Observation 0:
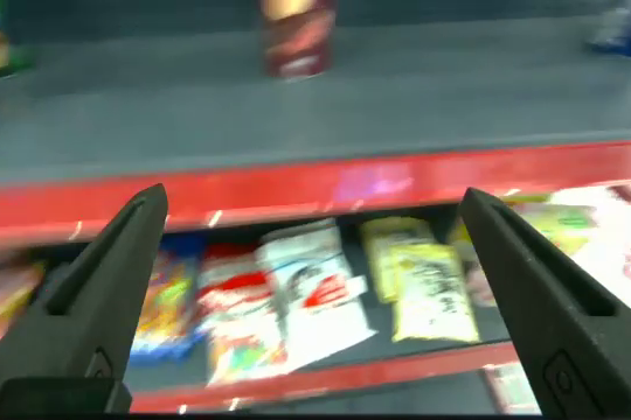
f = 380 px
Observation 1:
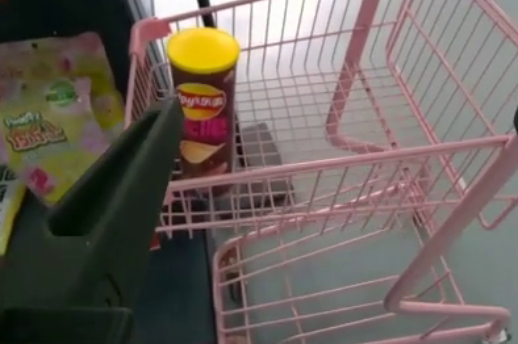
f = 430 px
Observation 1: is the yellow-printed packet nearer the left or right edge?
Left.

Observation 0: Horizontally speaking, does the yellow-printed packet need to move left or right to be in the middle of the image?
Left.

